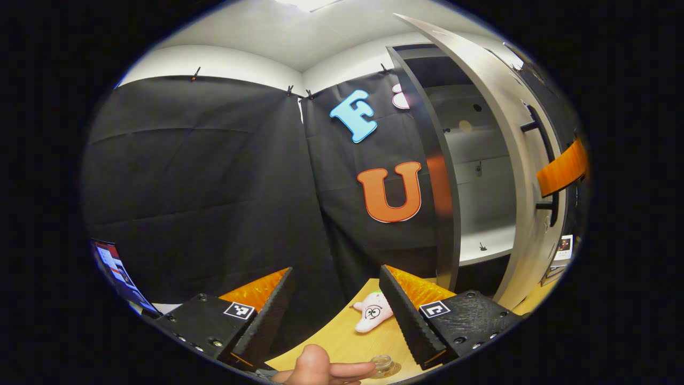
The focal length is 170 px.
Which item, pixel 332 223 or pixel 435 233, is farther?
pixel 332 223

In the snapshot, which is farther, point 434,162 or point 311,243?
point 311,243

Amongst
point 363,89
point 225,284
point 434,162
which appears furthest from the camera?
point 363,89

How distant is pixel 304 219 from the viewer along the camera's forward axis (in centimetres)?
88.8

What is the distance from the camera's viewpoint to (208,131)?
0.539m

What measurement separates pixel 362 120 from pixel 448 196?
77.3 cm

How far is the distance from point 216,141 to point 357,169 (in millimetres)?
741

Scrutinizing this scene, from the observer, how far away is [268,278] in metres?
0.113

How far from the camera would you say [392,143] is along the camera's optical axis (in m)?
0.820

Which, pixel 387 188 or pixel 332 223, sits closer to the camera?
pixel 387 188

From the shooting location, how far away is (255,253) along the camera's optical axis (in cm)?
69.5

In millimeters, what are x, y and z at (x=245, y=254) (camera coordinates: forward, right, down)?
(662, -457, 328)

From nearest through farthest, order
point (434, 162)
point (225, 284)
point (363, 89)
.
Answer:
point (434, 162)
point (225, 284)
point (363, 89)

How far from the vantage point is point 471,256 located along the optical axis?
0.269m

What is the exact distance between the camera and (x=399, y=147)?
0.804m

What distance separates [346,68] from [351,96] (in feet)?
3.207

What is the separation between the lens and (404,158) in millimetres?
795

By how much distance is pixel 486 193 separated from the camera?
17.61 inches

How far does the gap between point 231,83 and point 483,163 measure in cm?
127.1

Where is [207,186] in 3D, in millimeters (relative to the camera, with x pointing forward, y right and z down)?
(560, -574, -36)

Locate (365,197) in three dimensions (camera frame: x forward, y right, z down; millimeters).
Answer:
(886, 129, 23)

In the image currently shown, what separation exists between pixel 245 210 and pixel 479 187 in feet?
3.204

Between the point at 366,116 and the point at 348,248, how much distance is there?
875 millimetres
